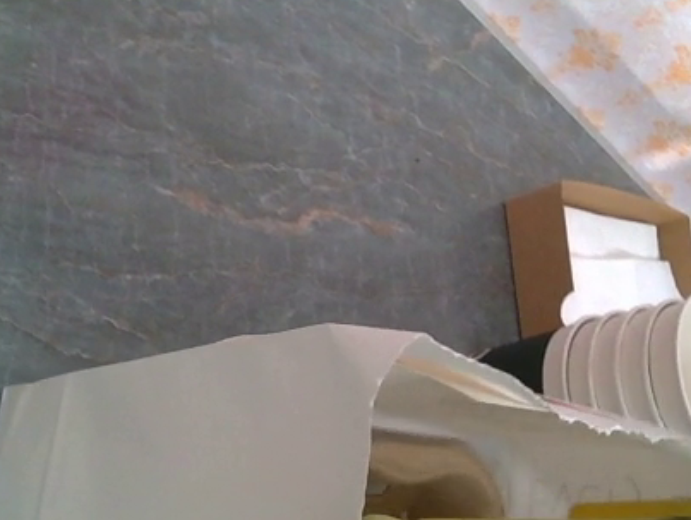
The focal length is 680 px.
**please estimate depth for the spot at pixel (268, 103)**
about 43.5 cm

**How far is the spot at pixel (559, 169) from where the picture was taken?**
about 63.1 cm

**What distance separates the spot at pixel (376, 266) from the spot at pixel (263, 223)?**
about 8.9 cm

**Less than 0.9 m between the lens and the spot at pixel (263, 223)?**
yes

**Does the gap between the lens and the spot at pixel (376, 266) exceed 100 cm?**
no

